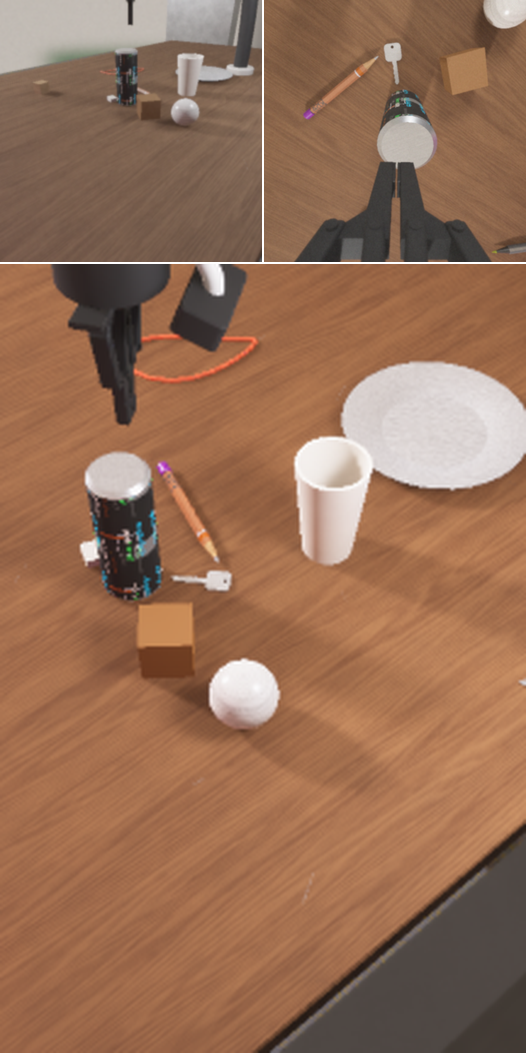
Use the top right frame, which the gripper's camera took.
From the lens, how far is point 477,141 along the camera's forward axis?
0.311 metres

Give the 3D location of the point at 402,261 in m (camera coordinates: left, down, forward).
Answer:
(-0.017, 0.282, 0.416)

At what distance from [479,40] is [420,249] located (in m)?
0.274

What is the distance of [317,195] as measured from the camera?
0.355m

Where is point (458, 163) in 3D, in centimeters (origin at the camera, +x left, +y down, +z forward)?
(-10.8, 5.7, 32.7)

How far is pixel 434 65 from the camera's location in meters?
0.271

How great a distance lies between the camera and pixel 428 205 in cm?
36.0

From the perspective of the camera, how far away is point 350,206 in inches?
14.29

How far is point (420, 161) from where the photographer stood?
173mm

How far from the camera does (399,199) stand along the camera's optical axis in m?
0.356

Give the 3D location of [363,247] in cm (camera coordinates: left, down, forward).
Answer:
(0.9, 3.6, 5.9)

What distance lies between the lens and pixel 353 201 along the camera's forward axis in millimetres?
359

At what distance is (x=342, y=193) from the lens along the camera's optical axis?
0.353m
